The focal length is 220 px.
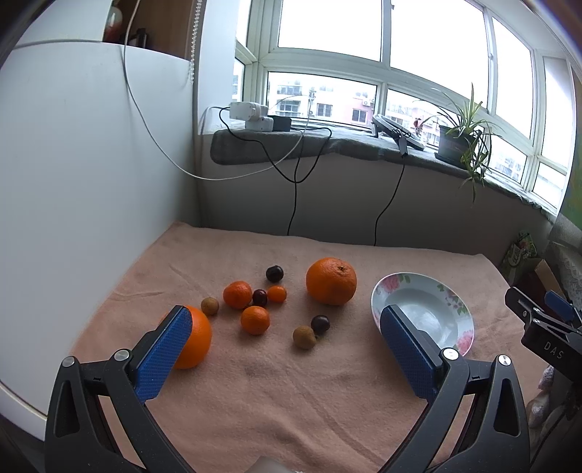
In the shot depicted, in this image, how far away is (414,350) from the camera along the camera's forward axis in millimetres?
70

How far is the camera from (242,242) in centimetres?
43.7

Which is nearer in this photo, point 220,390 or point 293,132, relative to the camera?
point 220,390

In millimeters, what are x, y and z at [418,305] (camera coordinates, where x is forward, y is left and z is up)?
(310, -216, -104)

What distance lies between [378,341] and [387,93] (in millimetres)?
1332

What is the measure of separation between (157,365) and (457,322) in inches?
14.85

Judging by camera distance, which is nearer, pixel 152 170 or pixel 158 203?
pixel 152 170

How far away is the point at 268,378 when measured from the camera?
0.709 ft

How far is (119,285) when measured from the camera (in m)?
0.29

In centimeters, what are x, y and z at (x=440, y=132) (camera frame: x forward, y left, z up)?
(54.7, -51.1, 36.5)

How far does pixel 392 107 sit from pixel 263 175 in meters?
1.07

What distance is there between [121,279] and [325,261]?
0.34 m

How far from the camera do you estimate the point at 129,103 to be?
243mm

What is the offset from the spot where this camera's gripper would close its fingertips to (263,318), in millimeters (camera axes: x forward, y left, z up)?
(135, 28, -59)

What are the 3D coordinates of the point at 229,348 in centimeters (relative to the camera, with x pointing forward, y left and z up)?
(24.5, 6.9, -12.9)

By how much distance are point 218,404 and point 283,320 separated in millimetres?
145

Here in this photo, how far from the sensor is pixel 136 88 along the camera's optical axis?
9.56 inches

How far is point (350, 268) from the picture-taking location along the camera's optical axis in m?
0.32

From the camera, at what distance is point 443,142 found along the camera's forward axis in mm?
537

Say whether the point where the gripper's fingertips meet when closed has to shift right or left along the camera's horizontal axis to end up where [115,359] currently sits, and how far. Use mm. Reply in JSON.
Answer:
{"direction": "left", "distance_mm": 64}

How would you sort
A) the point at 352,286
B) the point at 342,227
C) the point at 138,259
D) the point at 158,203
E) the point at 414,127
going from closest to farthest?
the point at 352,286 < the point at 138,259 < the point at 158,203 < the point at 342,227 < the point at 414,127

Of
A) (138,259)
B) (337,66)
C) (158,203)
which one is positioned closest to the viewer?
(138,259)

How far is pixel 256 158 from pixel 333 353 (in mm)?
457

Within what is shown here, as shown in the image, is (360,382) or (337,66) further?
(337,66)

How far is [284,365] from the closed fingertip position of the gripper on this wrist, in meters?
0.15

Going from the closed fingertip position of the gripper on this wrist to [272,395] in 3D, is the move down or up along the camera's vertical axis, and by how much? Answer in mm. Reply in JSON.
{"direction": "down", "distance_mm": 129}

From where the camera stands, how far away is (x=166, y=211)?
44.5cm
